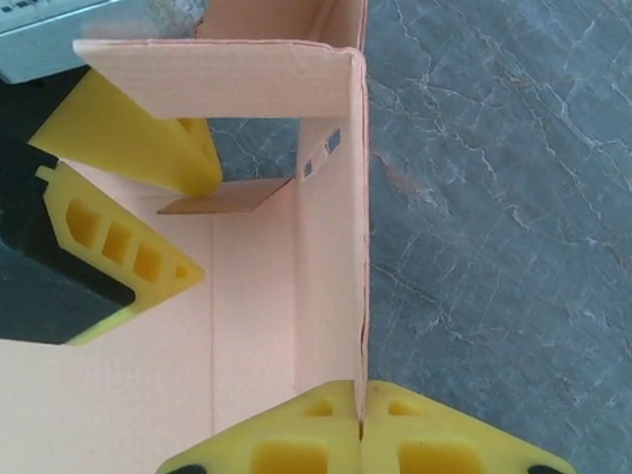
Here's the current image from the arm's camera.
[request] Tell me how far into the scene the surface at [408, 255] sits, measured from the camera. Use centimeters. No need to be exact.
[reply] 26 centimeters
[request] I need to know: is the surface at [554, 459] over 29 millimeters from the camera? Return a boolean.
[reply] True
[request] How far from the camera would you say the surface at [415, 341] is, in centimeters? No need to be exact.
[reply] 25 centimeters
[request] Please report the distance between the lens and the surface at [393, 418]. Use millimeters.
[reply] 77 millimeters
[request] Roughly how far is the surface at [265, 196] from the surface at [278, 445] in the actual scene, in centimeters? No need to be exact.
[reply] 18 centimeters
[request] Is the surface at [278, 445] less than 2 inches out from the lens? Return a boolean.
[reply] False
